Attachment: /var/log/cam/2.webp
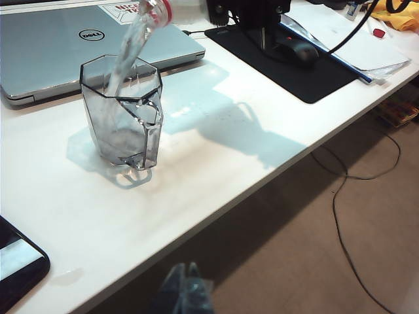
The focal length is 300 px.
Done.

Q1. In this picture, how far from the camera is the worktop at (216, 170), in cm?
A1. 37.5

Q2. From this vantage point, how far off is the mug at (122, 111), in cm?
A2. 28.1

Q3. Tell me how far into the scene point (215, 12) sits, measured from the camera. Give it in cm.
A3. 32.8

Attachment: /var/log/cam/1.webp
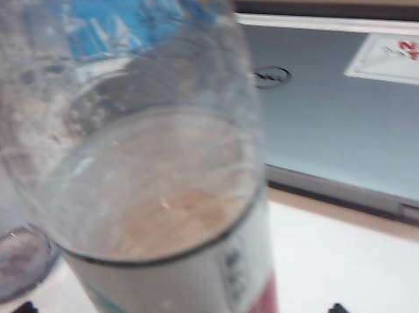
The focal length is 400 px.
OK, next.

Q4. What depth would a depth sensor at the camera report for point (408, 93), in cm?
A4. 30.9

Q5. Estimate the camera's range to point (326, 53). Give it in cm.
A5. 38.2

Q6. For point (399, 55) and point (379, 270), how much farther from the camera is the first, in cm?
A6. 13.9

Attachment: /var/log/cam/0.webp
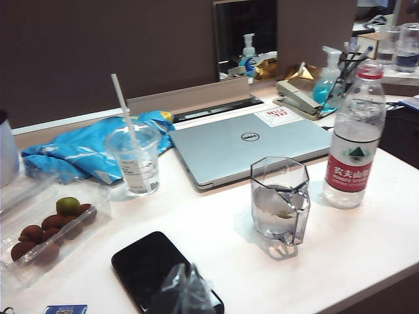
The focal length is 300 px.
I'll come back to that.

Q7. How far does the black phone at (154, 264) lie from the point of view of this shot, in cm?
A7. 40.0

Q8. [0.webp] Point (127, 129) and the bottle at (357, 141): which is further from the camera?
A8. point (127, 129)

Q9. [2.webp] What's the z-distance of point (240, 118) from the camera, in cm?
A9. 46.0

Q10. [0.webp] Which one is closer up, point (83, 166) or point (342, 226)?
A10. point (342, 226)

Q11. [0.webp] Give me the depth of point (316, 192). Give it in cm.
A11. 52.2

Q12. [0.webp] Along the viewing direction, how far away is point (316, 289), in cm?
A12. 37.0

